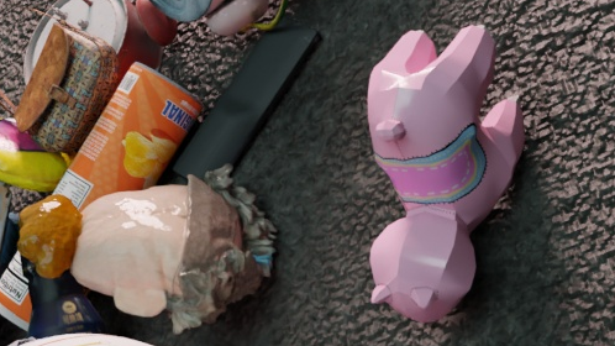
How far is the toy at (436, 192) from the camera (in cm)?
65.5
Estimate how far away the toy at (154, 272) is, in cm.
76.5
